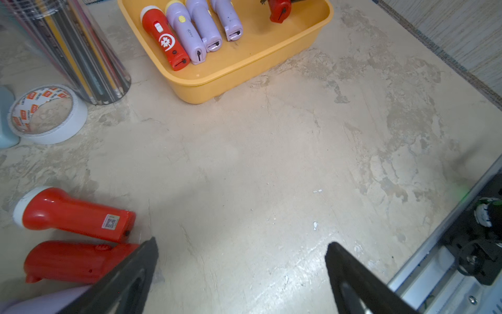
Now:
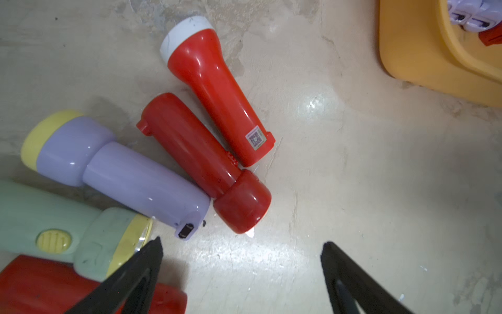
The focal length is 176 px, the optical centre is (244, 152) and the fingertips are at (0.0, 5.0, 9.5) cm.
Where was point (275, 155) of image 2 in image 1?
[150, 214]
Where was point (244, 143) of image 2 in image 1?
[103, 231]
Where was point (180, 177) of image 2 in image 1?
[67, 290]
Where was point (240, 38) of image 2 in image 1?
[86, 167]
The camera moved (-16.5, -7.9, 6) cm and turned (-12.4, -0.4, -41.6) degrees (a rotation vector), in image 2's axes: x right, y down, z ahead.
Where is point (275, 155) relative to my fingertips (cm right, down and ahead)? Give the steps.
Match in image 1: (150, 214)
Lens distortion: small
With the camera's turn undone = (150, 214) rotated by (12.4, 0.4, 41.6) degrees = (148, 102)
Shift in x = 148 - 275 = -127 px
Pixels from centre = 148 - 244 = -96 px
Depth = (focal length * move right - pixels from centre * move ahead) / shift = (176 * (-16.5) - (-96) * 6) / (-127) = (-2904 - (-576)) / (-127) = -2328 / (-127) = 18.3 cm
Right of the camera = (x - centre x) * depth / focal length = (275 - 244) * 18.3 / 176 = 3.2 cm
Down from the camera = (y - centre y) * depth / focal length = (155 - 152) * 18.3 / 176 = 0.3 cm
Offset = (right, down, depth) - fingertips = (3.2, 0.3, 18.3) - (0.0, 5.0, 9.5) = (3.2, -4.7, 8.8) cm
Between the fingers? no
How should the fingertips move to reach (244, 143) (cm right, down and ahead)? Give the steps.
Match in image 1: (103, 231)
Lens distortion: small
With the camera's turn undone = (103, 231) rotated by (12.4, 0.4, 41.6) degrees = (102, 83)
Shift in x = 102 - 244 = -142 px
Pixels from centre = 102 - 244 = -142 px
Depth = (focal length * move right - pixels from centre * move ahead) / shift = (176 * (-16.5) - (-142) * 6) / (-142) = (-2904 - (-852)) / (-142) = -2052 / (-142) = 14.5 cm
Right of the camera = (x - centre x) * depth / focal length = (244 - 244) * 14.5 / 176 = 0.0 cm
Down from the camera = (y - centre y) * depth / focal length = (143 - 152) * 14.5 / 176 = -0.7 cm
Offset = (right, down, depth) - fingertips = (0.0, -0.7, 14.5) - (0.0, 5.0, 9.5) = (0.0, -5.7, 5.0) cm
Between the fingers? no
